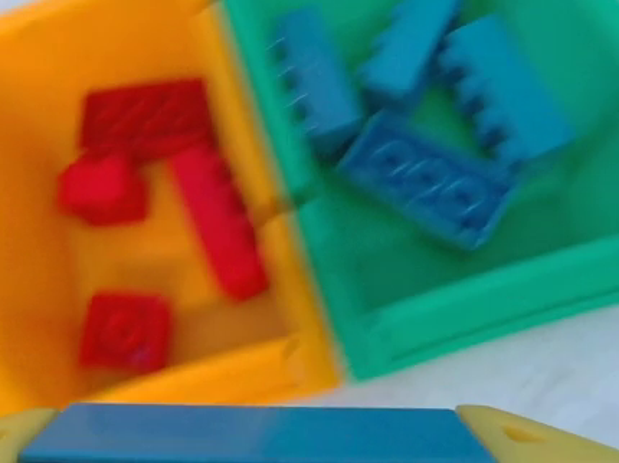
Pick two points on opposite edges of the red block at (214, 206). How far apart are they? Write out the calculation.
Real span ≈ 6.8 cm
Edge pixels: (191, 148), (251, 295)
Apparent span = √((251 − 191)² + (295 − 148)²) = 159 px
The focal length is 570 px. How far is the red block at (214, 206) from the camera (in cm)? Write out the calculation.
Distance = focal length × real span ÷ apparent span = 570 × 6.8 ÷ 159 = 24.4 cm
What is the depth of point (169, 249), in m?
0.268
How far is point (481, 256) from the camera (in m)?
0.236
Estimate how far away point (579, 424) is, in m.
0.213
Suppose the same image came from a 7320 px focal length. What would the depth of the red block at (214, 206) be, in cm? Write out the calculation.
Distance = focal length × real span ÷ apparent span = 7320 × 6.8 ÷ 159 = 313.1 cm
